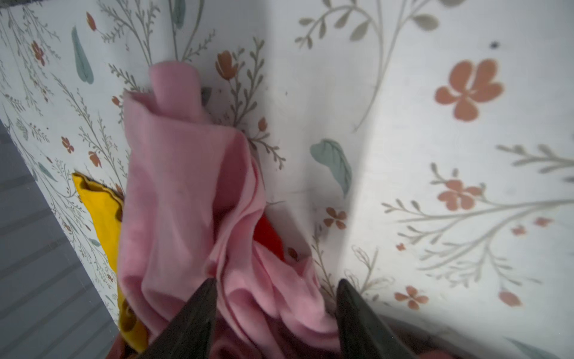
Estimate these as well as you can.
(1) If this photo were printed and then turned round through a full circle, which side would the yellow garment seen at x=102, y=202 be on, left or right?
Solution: left
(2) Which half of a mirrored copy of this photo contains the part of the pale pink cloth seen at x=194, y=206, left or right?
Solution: right
